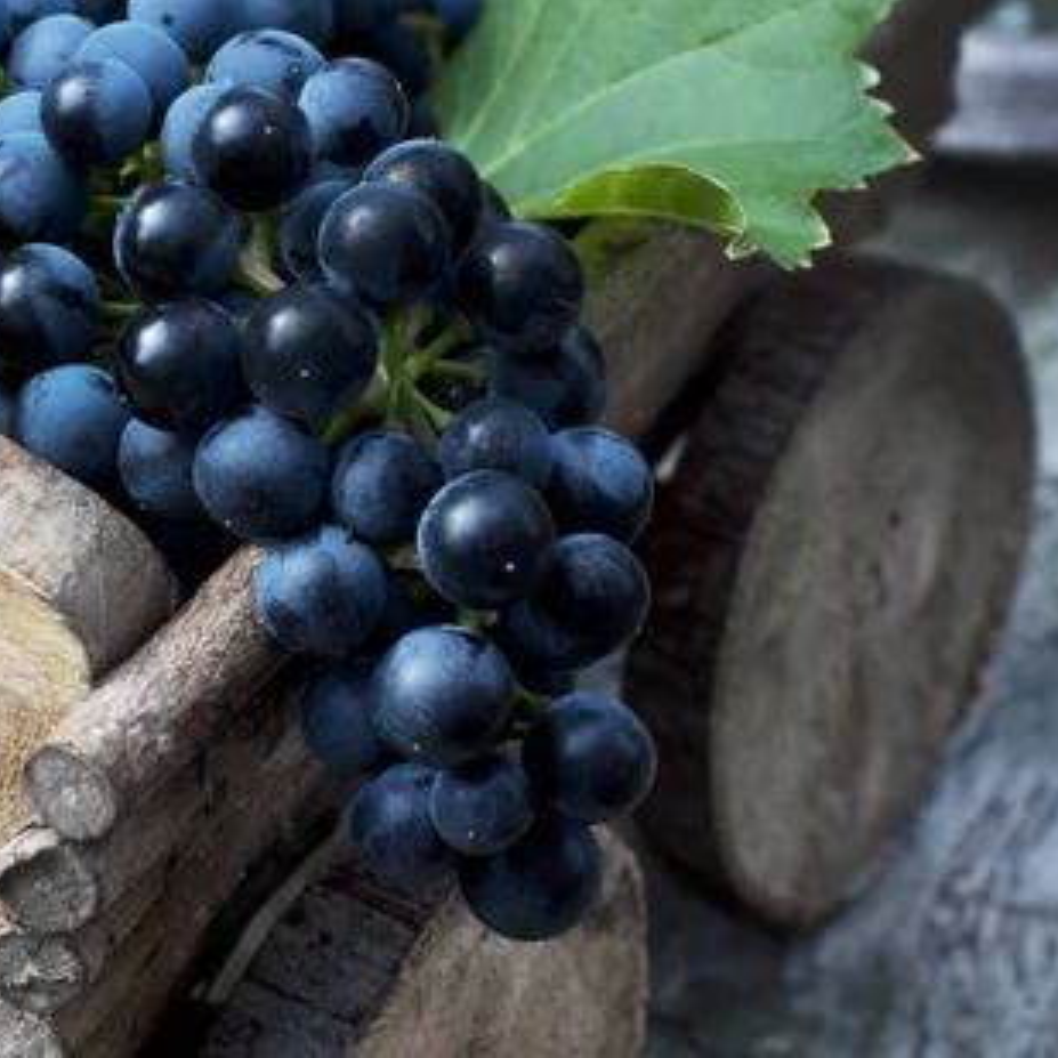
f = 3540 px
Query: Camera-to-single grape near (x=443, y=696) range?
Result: around 32.9 centimeters
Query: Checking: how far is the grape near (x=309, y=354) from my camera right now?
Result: around 33.2 centimeters
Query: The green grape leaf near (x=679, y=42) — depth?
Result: around 40.9 centimeters
